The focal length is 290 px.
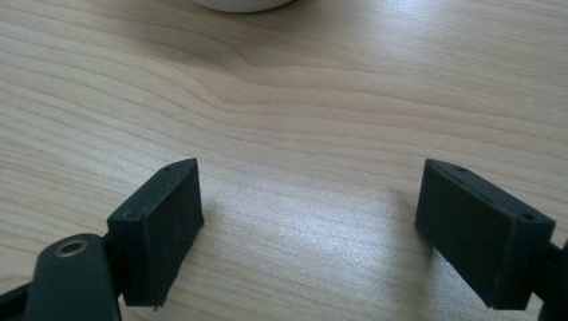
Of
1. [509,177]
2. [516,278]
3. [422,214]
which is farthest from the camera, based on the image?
[509,177]

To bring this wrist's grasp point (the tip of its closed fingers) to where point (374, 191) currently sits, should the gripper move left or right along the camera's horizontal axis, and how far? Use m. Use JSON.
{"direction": "right", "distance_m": 0.025}

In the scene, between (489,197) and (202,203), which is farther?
(202,203)

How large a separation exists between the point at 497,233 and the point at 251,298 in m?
0.069

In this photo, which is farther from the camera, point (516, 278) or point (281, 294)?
point (281, 294)

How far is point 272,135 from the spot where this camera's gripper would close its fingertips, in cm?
2.3

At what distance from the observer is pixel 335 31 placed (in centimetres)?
15.1

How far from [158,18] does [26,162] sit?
0.096 m

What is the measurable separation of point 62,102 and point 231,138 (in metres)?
0.080

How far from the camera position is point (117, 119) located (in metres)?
0.124

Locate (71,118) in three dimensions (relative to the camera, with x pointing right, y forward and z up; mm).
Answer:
(-92, 125, 18)

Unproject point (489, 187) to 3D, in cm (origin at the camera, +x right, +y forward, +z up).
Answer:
(5.1, 7.1, -0.7)

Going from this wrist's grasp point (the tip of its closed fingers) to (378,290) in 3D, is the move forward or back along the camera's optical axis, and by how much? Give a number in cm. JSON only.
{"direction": "back", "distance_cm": 2.0}

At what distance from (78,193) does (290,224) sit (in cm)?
8.0

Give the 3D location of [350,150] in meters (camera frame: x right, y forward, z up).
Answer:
(0.027, 0.117, 0.004)

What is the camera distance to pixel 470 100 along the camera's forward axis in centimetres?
12.8

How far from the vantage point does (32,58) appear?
14.3 cm

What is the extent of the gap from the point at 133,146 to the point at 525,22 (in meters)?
0.204

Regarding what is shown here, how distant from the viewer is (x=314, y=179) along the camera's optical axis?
11.0 centimetres

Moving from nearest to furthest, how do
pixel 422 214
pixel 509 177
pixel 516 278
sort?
pixel 516 278 < pixel 422 214 < pixel 509 177

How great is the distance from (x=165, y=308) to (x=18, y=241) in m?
0.059

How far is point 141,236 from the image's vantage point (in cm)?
6.0

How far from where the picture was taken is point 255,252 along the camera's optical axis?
0.321 ft

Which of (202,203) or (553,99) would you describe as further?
(553,99)

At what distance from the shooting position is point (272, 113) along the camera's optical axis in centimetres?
12.6

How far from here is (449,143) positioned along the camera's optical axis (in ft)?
0.387

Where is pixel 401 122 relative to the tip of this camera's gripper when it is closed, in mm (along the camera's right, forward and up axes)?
(41, 11, 23)
